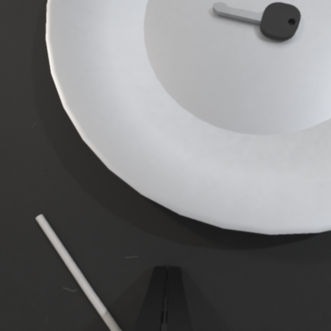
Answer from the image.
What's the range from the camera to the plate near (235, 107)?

approx. 16.0 cm

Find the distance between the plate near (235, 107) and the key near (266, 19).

approx. 5.1 cm

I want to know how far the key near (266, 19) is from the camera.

approx. 16.2 cm

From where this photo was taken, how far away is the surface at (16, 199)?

approx. 17.1 cm

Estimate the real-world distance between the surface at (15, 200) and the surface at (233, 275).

approx. 12.4 cm

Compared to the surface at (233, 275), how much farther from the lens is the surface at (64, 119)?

approx. 2.6 cm

